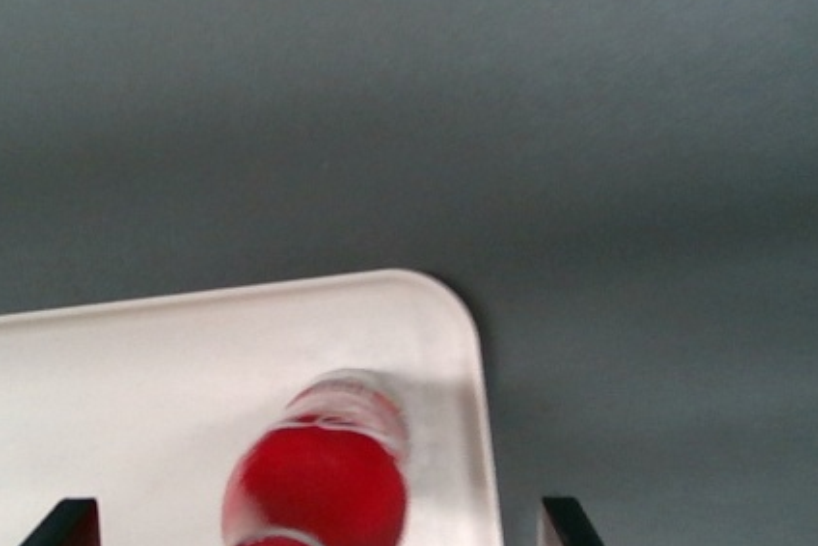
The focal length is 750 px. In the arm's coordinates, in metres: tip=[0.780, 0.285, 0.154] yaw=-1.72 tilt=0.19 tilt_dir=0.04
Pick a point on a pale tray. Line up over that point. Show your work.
Pale tray: pixel (22, 429)
Spot straight below the gripper: (332, 458)
Error right in the image ≈ -0.140 m
Error up in the image ≈ -0.008 m, after correcting for the viewing angle (in raw pixels, the point is above the landing spot)
Image right, in the arm's axes = (cos(yaw), sin(yaw)) = (cos(-1.72), sin(-1.72)) = (-0.149, -0.989)
Image up, in the arm's axes = (-sin(yaw), cos(yaw)) = (0.989, -0.149)
Move = error right × image right + error up × image up = -0.140 × (-0.149, -0.989) + (-0.008) × (0.989, -0.149) = (0.013, 0.140) m
Target = tip + move = (0.780, 0.285) + (0.013, 0.140) = (0.793, 0.425) m
Length of the move = √(0.013² + 0.140²) = 0.141 m
Lined up already (within 0.02 m)? 0.141 ≥ 0.02, so no
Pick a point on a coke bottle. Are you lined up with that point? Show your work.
Coke bottle: pixel (321, 500)
Spot straight below the gripper: (332, 458)
Error right in the image ≈ -0.003 m
Error up in the image ≈ -0.009 m
Image right, in the arm's axes = (cos(yaw), sin(yaw)) = (cos(-1.72), sin(-1.72)) = (-0.149, -0.989)
Image up, in the arm's axes = (-sin(yaw), cos(yaw)) = (0.989, -0.149)
Move = error right × image right + error up × image up = -0.003 × (-0.149, -0.989) + (-0.009) × (0.989, -0.149) = (-0.008, 0.004) m
Target = tip + move = (0.780, 0.285) + (-0.008, 0.004) = (0.772, 0.289) m
Length of the move = √((-0.008)² + 0.004²) = 0.009 m
Lined up (within 0.02 m)? 0.009 < 0.02, so yes
